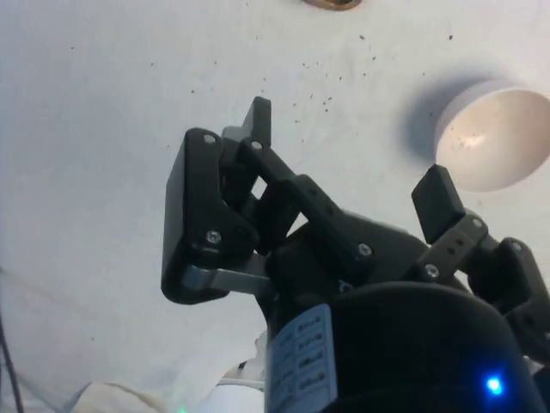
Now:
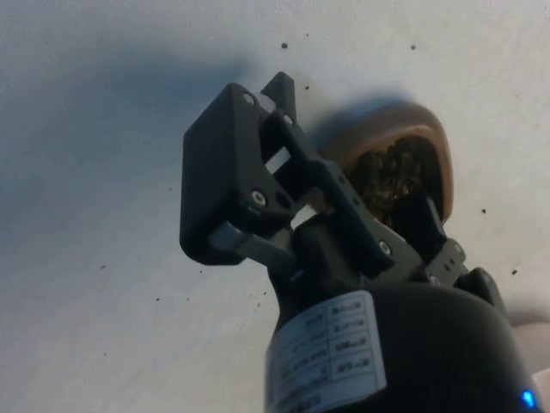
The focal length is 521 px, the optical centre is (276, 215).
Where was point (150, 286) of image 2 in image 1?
[185, 68]
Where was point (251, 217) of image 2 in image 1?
moved
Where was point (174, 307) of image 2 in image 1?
[204, 86]
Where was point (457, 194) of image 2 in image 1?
out of view
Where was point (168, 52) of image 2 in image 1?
out of view
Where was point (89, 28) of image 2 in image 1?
out of view
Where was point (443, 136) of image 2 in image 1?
out of view
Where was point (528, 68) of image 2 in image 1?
out of view
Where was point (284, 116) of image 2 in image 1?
moved
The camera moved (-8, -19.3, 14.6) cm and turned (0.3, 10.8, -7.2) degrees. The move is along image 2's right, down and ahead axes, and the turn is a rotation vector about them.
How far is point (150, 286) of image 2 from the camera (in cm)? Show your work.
Same point in image 1: (185, 68)
Lens distortion: small
With the camera's turn undone = (185, 68) rotated by (-0.3, -10.8, 7.2) degrees = (100, 47)
Parallax in y = 47 - 286 = -239 px
Pixels from centre = 47 - 215 = -168 px
Depth = (focal length * move down - pixels from centre * move ahead) / parallax = (521 * (-19.3) - (-168) * 14.6) / (-239) = (-10055.3 - (-2452.8)) / (-239) = -7602.5 / (-239) = 31.8 cm
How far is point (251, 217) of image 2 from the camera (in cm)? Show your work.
Same point in image 1: it moved, so can't triangulate
Estimated depth ≈ 14.4 cm
